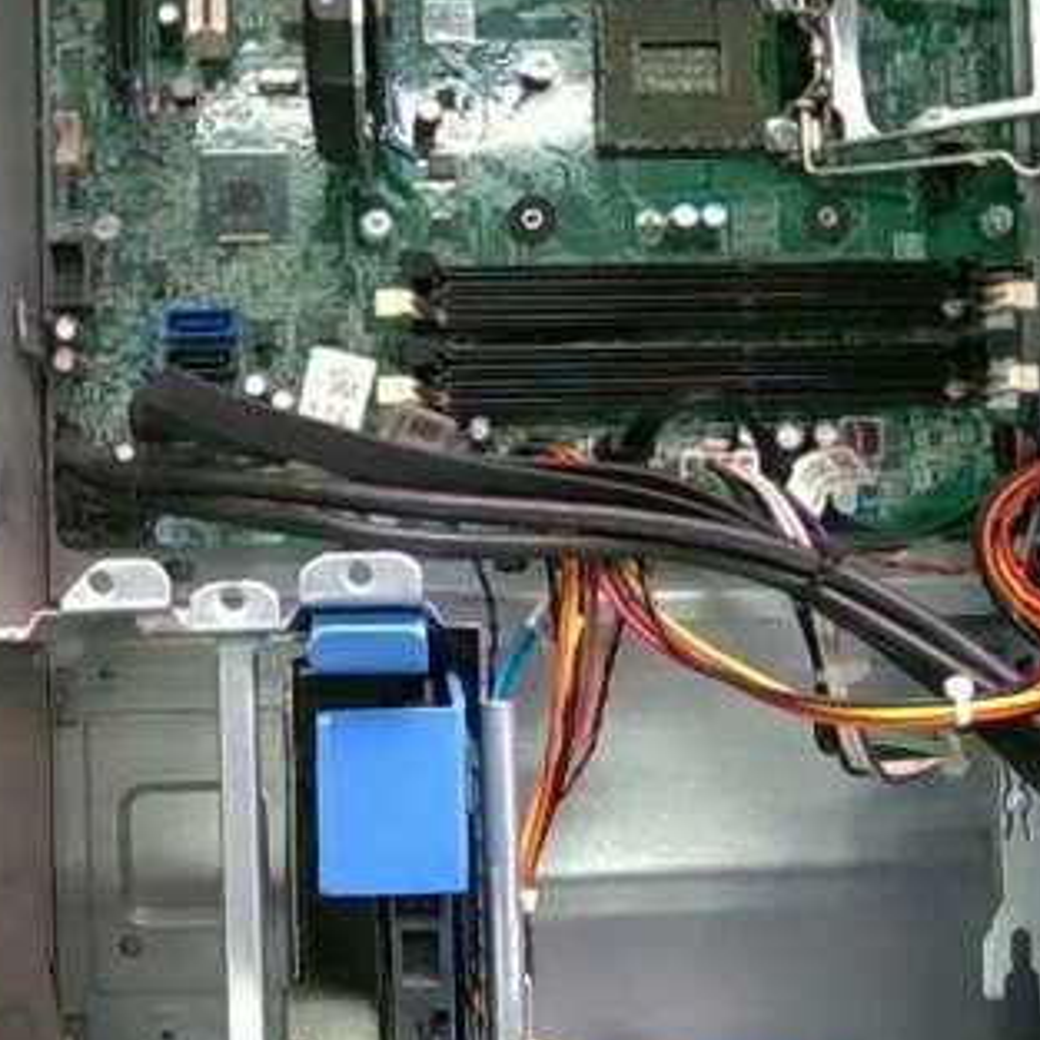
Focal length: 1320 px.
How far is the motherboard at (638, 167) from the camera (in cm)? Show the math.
Real size ≈ 23.9 cm
Edges: (48, 167), (1005, 167)
Size in pixels = 1005 − 48 = 957 px
Depth = focal length × real size / size in pixels = 1320 × 23.9 / 957 = 33.0 cm
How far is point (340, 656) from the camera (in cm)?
18.1
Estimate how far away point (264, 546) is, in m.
0.322
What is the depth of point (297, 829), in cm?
18.8
